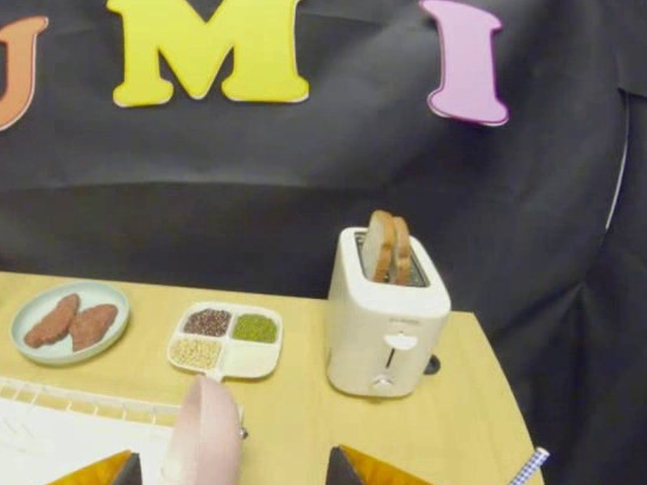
Could you estimate how far the spot at <354, 285> is from the camera?
Answer:
434 mm
what is distance of the spot at <344, 179> to the camera
Answer:
690 mm
From the spoon handle at <517, 482>, how far is the spot at <511, 127>?
Answer:
675 mm
Any idea how far the spot at <354, 285> is from the spot at <545, 390>?
Answer:
779 mm
What's the camera depth reading for the spoon handle at <517, 482>?
Answer:
226 mm
If I'm looking through this camera, how far away is the spot at <545, 390>?
Answer:
817 mm
What is the distance between the spot at <59, 279> and the spot at <344, 179>, measured point to point?
Answer:
608 mm
Depth estimate for the spot at <59, 279>, please.
Answer:
644 mm
